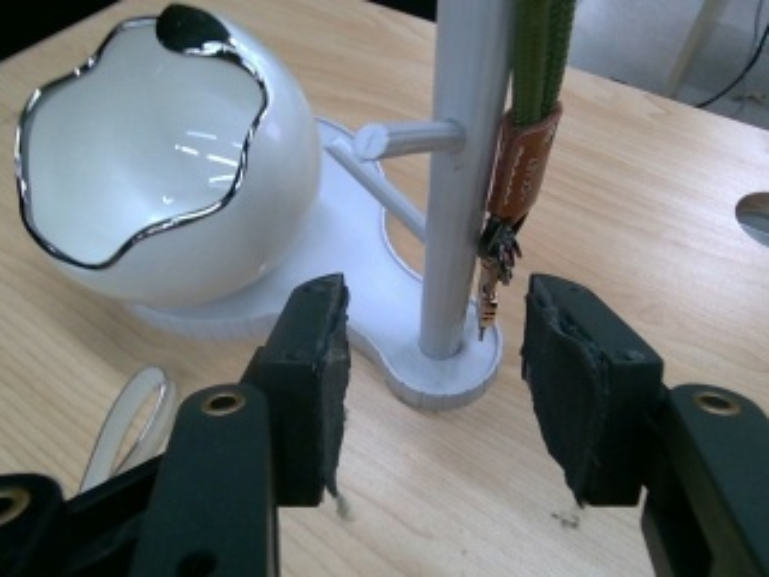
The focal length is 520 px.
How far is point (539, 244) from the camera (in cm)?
29.5
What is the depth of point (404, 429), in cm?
23.4
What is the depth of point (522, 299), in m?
0.272
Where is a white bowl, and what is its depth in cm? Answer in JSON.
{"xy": [169, 145], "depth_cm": 27.6}
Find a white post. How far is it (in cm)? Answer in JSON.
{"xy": [486, 75], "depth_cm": 12.5}
